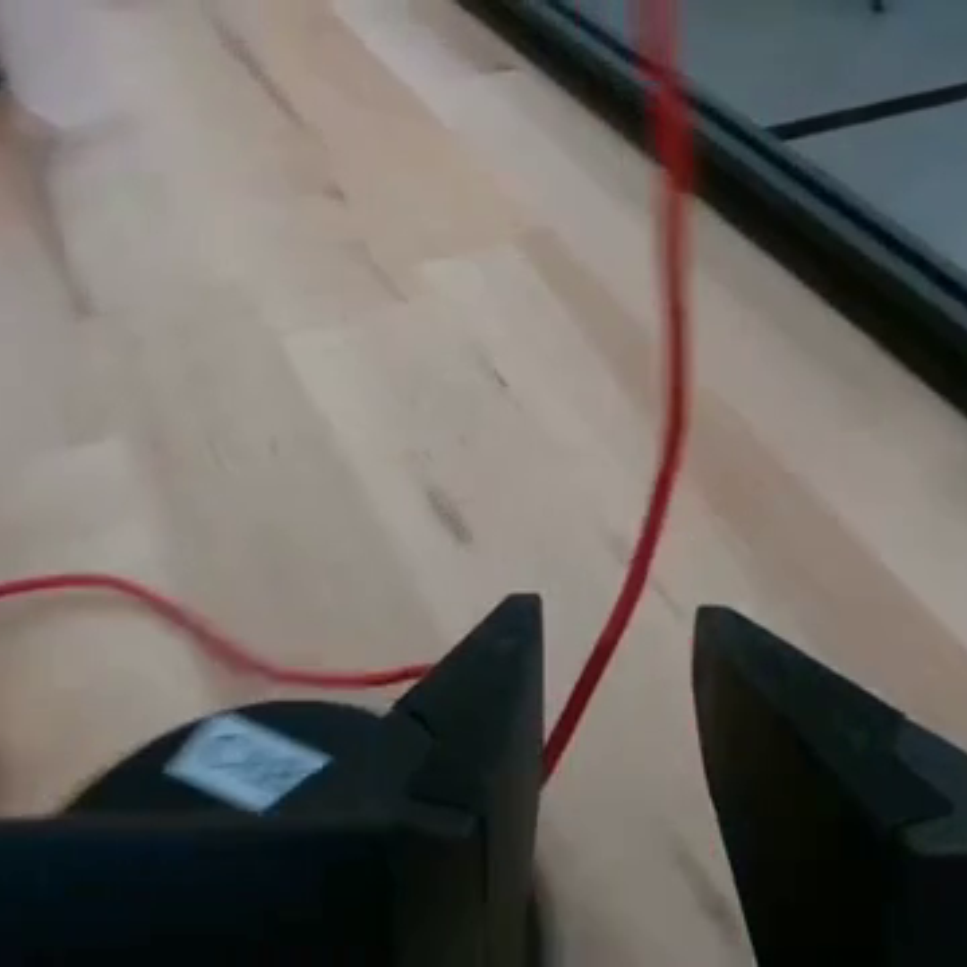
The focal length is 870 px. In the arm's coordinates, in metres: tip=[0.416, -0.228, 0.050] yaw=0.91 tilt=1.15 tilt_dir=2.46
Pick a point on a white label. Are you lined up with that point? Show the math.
White label: at (229, 766)
Where the gripper would land if lowered vertically: (596, 812)
Offset right in the image ~ -0.050 m
Offset up in the image ~ -0.011 m, after correcting for the viewing angle (in raw pixels, the point is above the landing spot)
Image right, in the arm's axes = (cos(yaw), sin(yaw)) = (cos(0.91), sin(0.91)) = (0.614, 0.790)
Image up, in the arm's axes = (-sin(yaw), cos(yaw)) = (-0.790, 0.614)
Move = offset right * image right + offset up * image up = -0.050 * (0.614, 0.790) + (-0.011) * (-0.790, 0.614) = (-0.022, -0.046) m
New position = tip + move = (0.416, -0.228) + (-0.022, -0.046) = (0.394, -0.274) m
Length of the move = sqrt((-0.022)**2 + (-0.046)**2) = 0.051 m
Lined up (within 0.02 m)? 0.051 >= 0.02, so no
